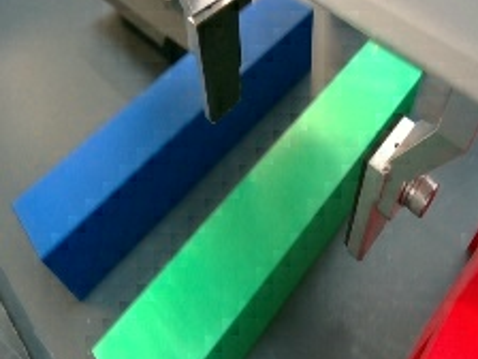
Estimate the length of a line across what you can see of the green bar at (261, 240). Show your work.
Actual size ≈ 5.2 cm
Opposite edges: (219, 208), (304, 272)
Apparent size = √((304 - 219)² + (272 - 208)²) = 106 px
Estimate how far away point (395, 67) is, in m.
0.195
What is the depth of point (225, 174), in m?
0.218
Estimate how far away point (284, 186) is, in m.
0.164
